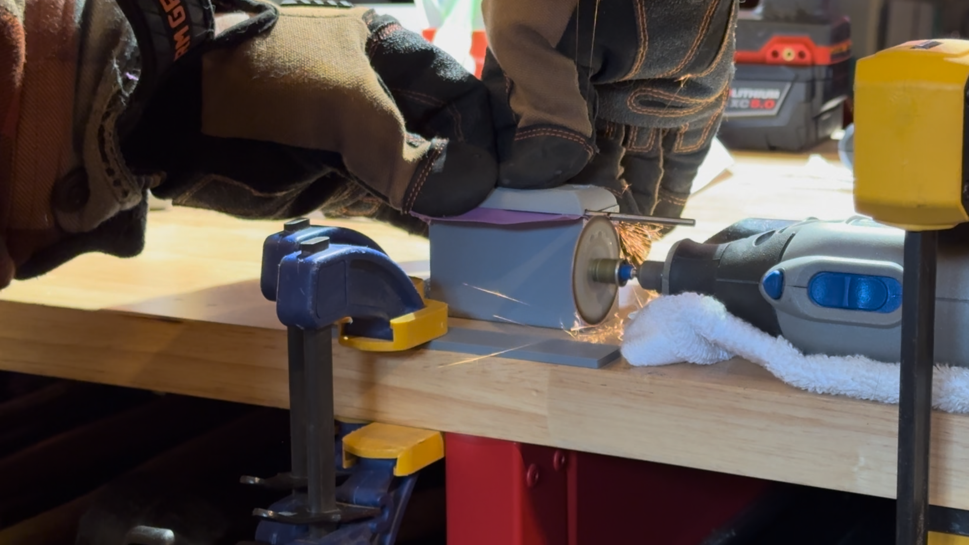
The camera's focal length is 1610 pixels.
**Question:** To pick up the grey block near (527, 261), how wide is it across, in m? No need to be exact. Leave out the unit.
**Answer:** 0.05

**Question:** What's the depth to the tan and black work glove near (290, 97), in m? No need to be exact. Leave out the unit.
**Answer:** 0.63

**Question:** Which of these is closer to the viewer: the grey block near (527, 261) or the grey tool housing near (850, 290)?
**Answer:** grey tool housing

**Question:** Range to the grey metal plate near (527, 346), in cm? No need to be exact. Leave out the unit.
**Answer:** 58

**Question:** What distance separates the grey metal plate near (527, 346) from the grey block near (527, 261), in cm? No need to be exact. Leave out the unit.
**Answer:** 4

